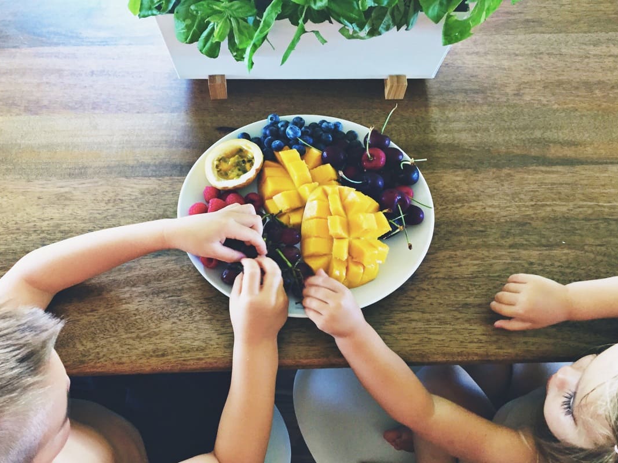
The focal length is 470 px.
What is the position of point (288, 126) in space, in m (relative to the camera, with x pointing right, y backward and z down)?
(-0.04, -0.85, -0.19)

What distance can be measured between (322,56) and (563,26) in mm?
572

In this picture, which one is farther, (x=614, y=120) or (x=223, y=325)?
(x=614, y=120)

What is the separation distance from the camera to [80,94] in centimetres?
94

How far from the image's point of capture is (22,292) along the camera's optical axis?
714 millimetres

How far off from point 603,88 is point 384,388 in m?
0.78

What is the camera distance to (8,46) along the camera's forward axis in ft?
3.23

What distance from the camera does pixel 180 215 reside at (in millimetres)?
803

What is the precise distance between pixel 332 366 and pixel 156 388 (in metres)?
0.38

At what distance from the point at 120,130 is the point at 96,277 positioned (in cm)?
31

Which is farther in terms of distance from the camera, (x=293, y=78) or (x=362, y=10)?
(x=293, y=78)

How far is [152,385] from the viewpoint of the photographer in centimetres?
90

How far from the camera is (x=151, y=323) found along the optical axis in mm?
736

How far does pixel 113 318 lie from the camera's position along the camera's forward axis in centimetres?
74

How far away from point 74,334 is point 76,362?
44 mm

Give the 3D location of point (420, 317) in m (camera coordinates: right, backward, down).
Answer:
(0.18, -0.77, 0.14)

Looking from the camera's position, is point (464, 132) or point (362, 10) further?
point (464, 132)

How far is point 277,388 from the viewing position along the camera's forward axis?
1.36 m

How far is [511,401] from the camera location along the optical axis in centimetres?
90

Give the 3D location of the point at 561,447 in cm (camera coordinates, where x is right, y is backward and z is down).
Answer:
(37, -69, 31)

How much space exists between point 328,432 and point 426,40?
751 mm
